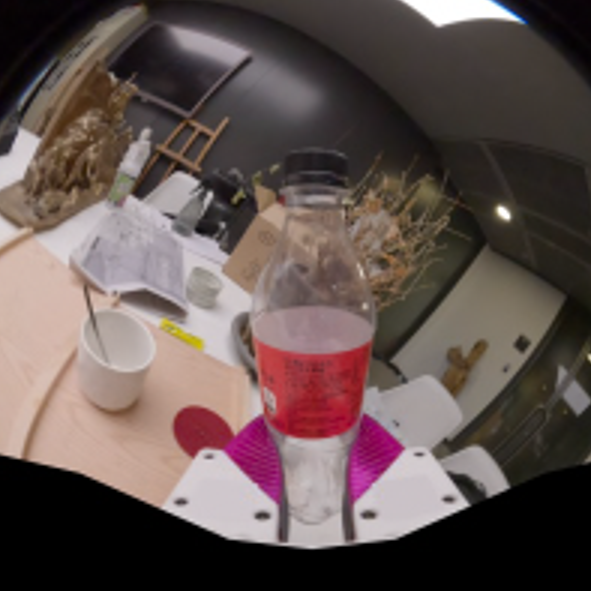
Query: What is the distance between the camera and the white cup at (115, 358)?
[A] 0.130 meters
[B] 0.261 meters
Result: [B] 0.261 meters
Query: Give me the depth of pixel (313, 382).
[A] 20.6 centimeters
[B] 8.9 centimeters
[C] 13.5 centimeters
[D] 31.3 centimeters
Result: [B] 8.9 centimeters
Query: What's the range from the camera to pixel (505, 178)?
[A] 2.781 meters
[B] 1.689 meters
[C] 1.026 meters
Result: [B] 1.689 meters
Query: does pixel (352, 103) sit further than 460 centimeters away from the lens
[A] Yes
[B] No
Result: [B] No
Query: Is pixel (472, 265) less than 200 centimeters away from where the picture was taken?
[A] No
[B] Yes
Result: [A] No
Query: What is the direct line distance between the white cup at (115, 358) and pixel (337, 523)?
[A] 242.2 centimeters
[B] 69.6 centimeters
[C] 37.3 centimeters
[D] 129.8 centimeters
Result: [C] 37.3 centimeters
